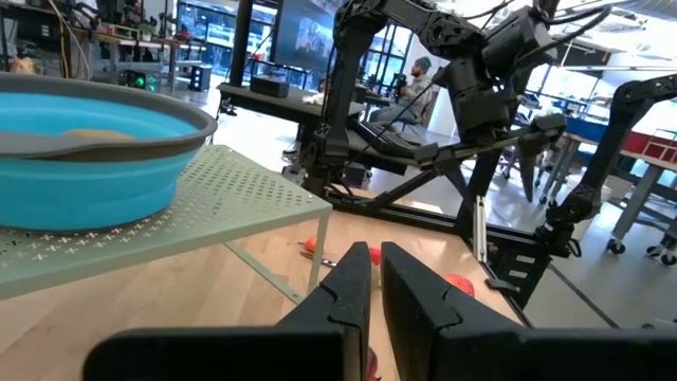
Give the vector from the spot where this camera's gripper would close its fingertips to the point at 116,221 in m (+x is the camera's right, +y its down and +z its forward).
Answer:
(-0.172, 0.001, 0.136)

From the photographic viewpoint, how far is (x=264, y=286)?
471mm

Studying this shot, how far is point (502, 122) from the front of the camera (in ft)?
1.34

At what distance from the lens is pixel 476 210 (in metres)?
0.77

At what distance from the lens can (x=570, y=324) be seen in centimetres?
212.2

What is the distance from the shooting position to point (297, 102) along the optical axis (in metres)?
1.22

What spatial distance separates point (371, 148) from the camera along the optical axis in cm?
113.0

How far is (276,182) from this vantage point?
1.389 ft

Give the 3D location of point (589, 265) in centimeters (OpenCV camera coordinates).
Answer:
(224.2, 64.3, 305.7)

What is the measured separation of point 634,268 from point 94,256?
13.961 ft

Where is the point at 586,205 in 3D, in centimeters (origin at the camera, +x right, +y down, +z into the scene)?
(54.8, 2.7, 75.8)

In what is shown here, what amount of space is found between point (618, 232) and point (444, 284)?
4473 millimetres

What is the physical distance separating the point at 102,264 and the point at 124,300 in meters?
0.20

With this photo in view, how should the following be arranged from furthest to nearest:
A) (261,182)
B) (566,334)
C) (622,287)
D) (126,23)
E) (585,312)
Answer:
(126,23) → (622,287) → (585,312) → (261,182) → (566,334)

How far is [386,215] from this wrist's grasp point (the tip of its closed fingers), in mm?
683

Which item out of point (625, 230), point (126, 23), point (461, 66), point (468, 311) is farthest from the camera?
point (126, 23)

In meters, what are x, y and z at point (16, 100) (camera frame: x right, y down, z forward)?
(-0.278, -0.080, 0.290)

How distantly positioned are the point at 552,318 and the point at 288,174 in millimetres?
2127

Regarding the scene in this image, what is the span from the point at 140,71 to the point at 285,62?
4.09 metres

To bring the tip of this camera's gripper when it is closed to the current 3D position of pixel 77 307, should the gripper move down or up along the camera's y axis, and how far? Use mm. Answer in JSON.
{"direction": "down", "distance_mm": 103}

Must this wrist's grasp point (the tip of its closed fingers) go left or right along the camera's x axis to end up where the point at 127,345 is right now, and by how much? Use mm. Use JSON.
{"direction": "left", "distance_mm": 33}

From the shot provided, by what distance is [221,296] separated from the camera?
43.1cm

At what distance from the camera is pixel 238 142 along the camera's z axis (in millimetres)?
3528

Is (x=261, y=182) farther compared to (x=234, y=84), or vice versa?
(x=234, y=84)

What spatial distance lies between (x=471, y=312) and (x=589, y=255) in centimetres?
404.4

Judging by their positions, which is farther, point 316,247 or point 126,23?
point 126,23

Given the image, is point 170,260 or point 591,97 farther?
point 591,97
